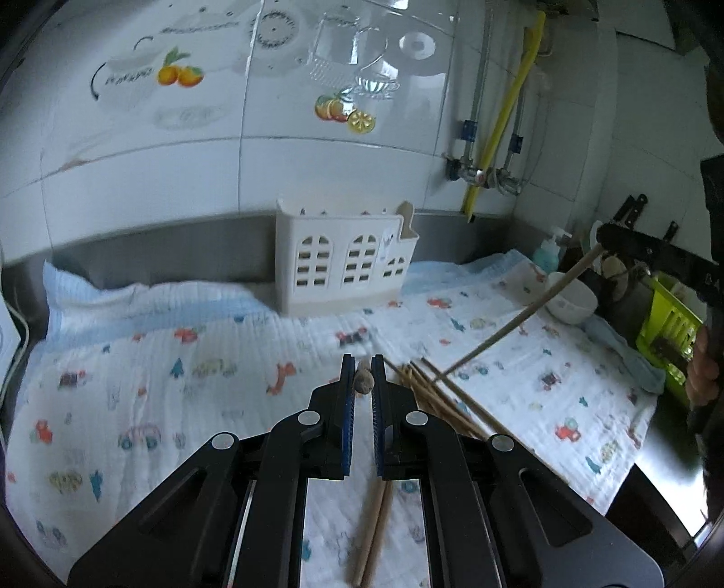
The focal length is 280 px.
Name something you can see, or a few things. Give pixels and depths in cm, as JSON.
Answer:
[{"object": "white printed cloth", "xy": [190, 363], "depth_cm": 26.2}, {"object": "white slotted holder", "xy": [343, 266], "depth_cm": 34.4}]

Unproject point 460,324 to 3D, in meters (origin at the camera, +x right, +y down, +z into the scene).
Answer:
(0.149, 0.046, 0.403)

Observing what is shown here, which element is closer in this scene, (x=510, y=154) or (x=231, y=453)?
(x=231, y=453)

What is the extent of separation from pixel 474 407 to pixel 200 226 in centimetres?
40.5

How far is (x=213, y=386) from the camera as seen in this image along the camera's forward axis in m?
0.246

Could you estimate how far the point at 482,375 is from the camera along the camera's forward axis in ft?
1.039

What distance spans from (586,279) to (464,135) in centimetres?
40.6

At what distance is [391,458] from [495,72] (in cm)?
66.4

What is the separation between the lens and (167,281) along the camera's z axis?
0.333 meters

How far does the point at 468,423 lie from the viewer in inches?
9.66

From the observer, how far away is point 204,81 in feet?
0.760

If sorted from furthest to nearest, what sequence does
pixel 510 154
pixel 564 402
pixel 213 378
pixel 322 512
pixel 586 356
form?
pixel 510 154
pixel 586 356
pixel 564 402
pixel 213 378
pixel 322 512

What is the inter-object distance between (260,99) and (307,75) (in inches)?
2.90

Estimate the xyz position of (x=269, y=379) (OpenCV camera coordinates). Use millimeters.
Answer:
(-96, 89, 270)

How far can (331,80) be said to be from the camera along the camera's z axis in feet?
1.010

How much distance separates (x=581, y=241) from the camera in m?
0.499

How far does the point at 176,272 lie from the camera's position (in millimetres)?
333

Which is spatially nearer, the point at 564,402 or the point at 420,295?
the point at 564,402
